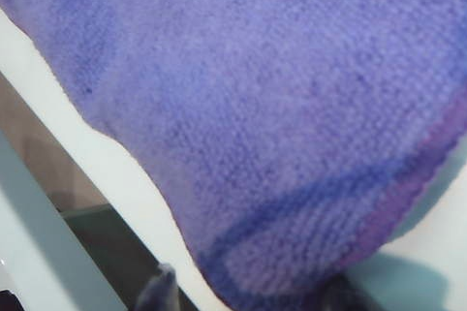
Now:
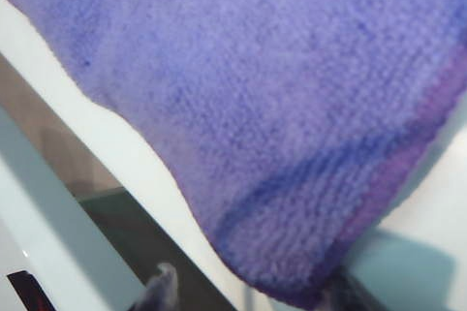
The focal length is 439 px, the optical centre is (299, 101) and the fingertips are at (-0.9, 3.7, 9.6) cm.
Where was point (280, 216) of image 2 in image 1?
[268, 258]
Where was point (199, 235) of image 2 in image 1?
[192, 268]
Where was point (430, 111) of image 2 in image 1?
[420, 166]
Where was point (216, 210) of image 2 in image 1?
[209, 246]
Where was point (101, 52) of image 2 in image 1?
[103, 81]
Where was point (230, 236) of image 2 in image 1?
[222, 272]
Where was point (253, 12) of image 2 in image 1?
[256, 54]
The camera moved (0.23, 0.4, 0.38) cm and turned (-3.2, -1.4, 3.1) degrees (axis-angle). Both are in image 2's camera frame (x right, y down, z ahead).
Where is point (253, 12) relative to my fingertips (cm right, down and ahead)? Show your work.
In image 1: (256, 54)
Lens distortion: small
With the camera's turn undone = (256, 54) rotated by (3.2, 1.4, -3.1) degrees = (263, 31)
Parallax in y = 31 − 12 = 19 px
Pixels from centre = 31 − 101 = -70 px
Depth = (focal length × move down − pixels from centre × move ahead) / parallax = (439 × 0.4 − (-70) × 0.38) / 19 = (175.6 − (-26.6)) / 19 = 202.2 / 19 = 10.6 cm
Right of the camera = (x − centre x) × depth / focal length = (253 − 299) × 10.6 / 439 = -1.1 cm
Down from the camera = (y − centre y) × depth / focal length = (12 − 101) × 10.6 / 439 = -2.1 cm
Offset = (right, down, depth) − fingertips = (-1.1, -2.1, 10.6) − (-0.9, 3.7, 9.6) = (-0.2, -5.8, 1.0) cm
Would the fingertips close on that exact spot? no
